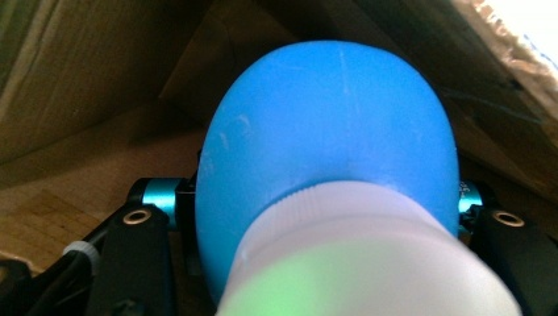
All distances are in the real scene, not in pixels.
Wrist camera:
d(point (211, 95), point (540, 261)) ... 18.9 cm.
shallower of point (444, 52) and point (195, 66) ... Point (444, 52).
range to point (540, 261) ... 6.9 cm.
point (224, 66) camera depth ... 20.0 cm.
